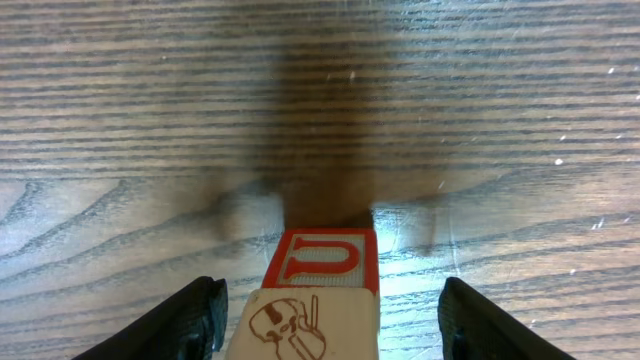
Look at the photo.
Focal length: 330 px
What's the range from the camera to the point at (459,198)? Reply in plain English.
Answer: 9.8 cm or so.
How far away from the viewer does the point at (494,14) sit? Reply in plain English.
Answer: I'd say 7.8 cm.
Is the point at (353,61) nearer the camera than the point at (77,237), or is it the reverse? Reply in plain English.
Answer: The point at (353,61) is nearer.
Which is the more faraway one, the point at (245,78) or the point at (590,324)? Reply in plain English.
Answer: The point at (590,324) is farther.
How much distance separates the camera from the point at (378,87)? Reply in plain English.
Answer: Depth: 8.7 cm.
Give an estimate of the distance between the point at (590,324) and the point at (245,78). Reply in plain English.
Answer: Somewhere around 14.3 cm.
Distance from the point at (353,61) to the point at (459,198)? Reply in plain English.
Answer: 5.1 cm or so.
